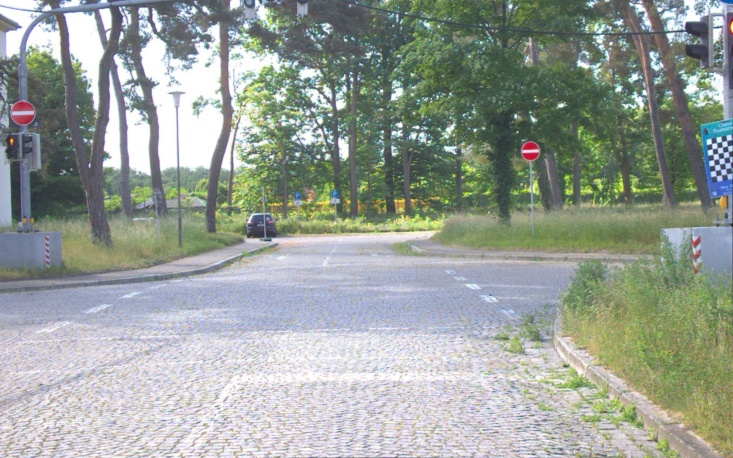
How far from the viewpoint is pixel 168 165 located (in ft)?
221

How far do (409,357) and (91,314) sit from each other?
791 cm

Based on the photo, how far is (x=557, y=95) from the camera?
42.0 meters

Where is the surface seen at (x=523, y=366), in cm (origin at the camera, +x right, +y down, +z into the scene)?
(154, 137, 1267)

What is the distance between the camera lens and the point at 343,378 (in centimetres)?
1156

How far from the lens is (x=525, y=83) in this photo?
42.5 m

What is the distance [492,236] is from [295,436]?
119 ft

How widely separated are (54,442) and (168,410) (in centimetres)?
140

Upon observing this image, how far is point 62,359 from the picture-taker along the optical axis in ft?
46.4

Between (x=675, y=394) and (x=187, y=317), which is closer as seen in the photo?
(x=675, y=394)

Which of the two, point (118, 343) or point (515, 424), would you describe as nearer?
point (515, 424)

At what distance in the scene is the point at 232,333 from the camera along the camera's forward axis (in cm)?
1595

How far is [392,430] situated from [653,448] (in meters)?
1.72

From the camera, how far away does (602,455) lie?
8242 mm

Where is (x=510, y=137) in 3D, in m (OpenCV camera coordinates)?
(5.06, -2.99, 45.28)

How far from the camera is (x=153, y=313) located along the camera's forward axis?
19.5m

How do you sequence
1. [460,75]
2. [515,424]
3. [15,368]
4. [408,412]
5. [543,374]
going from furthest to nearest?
[460,75], [15,368], [543,374], [408,412], [515,424]

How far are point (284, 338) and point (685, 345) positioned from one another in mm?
5987

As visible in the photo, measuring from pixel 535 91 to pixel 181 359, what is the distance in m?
30.1

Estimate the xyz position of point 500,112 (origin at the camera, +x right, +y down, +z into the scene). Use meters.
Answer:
(4.70, -3.82, 45.06)

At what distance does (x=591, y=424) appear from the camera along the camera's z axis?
9264 millimetres

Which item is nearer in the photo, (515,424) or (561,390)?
(515,424)

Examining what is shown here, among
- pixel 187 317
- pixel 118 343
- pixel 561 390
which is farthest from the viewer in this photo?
pixel 187 317
